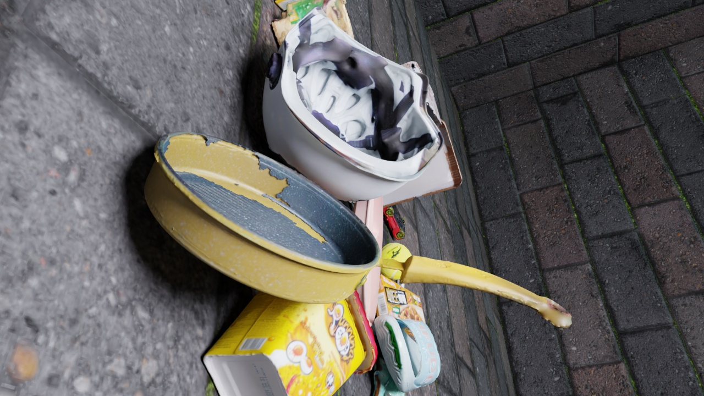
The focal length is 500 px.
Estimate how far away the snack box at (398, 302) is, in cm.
88.1
